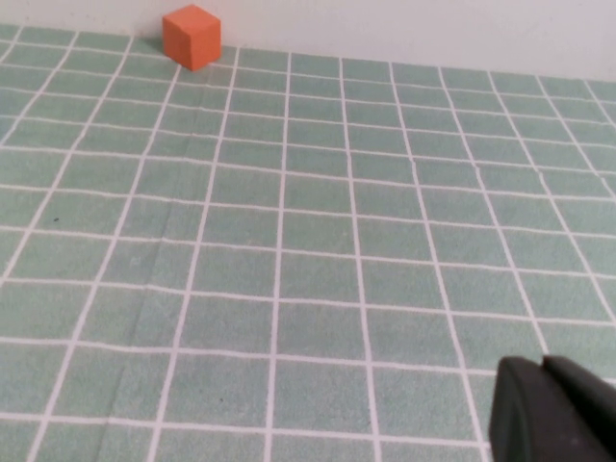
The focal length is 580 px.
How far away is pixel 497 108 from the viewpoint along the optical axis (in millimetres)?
549

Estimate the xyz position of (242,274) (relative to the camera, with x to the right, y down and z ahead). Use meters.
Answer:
(-0.035, 0.022, 0.345)

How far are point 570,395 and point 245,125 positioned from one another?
408 millimetres

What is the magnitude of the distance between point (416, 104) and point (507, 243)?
0.19 metres

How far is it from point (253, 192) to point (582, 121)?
0.34m

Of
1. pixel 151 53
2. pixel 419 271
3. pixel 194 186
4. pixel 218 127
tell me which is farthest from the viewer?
pixel 151 53

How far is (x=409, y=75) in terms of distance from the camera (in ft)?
1.90

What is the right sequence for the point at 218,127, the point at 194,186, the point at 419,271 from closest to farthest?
the point at 419,271 → the point at 194,186 → the point at 218,127

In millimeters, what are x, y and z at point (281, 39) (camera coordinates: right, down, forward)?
(-18, -196, 576)

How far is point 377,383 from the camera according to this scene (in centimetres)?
30.0

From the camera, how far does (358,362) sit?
0.31 metres

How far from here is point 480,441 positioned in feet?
0.93

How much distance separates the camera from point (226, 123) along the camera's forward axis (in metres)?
0.47

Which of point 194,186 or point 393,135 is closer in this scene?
point 194,186

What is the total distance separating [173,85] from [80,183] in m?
0.16

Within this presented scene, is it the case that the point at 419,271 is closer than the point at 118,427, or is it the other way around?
the point at 118,427

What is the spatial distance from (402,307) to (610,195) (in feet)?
0.76

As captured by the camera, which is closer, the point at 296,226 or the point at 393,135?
the point at 296,226

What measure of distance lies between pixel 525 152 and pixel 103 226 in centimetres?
34.6

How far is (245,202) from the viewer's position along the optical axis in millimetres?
398

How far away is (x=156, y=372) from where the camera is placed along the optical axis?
0.29 m

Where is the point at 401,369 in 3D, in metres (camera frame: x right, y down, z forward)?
(0.054, 0.070, 0.309)

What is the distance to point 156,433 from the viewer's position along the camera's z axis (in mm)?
263
